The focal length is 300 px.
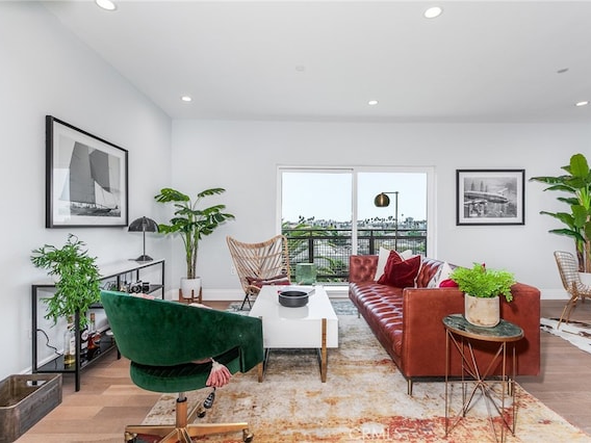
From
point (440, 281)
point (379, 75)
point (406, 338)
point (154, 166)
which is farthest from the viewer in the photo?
point (154, 166)

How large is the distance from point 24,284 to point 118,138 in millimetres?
1791

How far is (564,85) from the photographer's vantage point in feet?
11.2

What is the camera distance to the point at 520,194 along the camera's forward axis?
478cm

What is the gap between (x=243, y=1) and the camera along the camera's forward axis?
219 centimetres

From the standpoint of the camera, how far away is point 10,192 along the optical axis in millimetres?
2112

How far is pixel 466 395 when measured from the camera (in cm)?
208

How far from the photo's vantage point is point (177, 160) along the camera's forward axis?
481 cm

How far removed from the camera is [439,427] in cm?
175

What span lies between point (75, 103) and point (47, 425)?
246cm

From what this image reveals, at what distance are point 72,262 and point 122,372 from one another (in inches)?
41.3

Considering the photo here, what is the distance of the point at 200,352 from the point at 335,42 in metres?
2.62

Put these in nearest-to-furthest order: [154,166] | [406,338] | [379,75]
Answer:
[406,338], [379,75], [154,166]

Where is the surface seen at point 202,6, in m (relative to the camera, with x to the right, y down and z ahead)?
(-0.68, -1.58, 2.24)

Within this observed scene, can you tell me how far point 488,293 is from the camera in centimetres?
172

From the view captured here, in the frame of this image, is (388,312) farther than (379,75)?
No

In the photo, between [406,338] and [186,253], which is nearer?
[406,338]

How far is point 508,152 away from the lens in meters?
4.80

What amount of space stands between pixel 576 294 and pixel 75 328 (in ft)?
16.1

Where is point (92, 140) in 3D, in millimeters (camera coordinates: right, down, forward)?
(-1884, -749, 2872)

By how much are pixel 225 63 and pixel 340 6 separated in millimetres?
1336

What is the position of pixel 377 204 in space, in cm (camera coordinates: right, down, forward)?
(132, -28, 482)

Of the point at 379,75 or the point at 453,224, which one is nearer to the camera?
the point at 379,75
